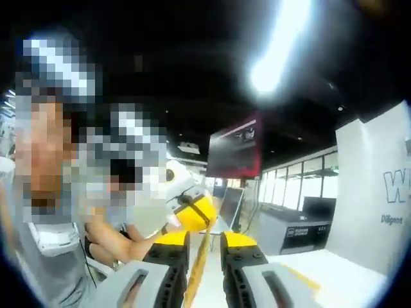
Camera-wise, the point at (308, 173) or the point at (236, 155), which is closer?
Answer: the point at (236, 155)
Checking: how far is the point at (204, 220) from my camera right now? No need to be exact.
Answer: 0.13 m
Please tell me the depth of the point at (209, 269) as seen from the camera. No need to be exact.
Answer: 0.45 m
the depth at the point at (179, 195)? No need to be exact.
Answer: 0.22 m
Can you estimate how far the point at (179, 195) is from the point at (204, 220)? No need to be exact.
Answer: 0.10 m
Identify the one closer to the camera: the point at (229, 249) or the point at (220, 223).
Answer: the point at (229, 249)
What's the straight distance from the point at (220, 223) over to the point at (236, 155)? No need to be exact.
Answer: 0.42 m
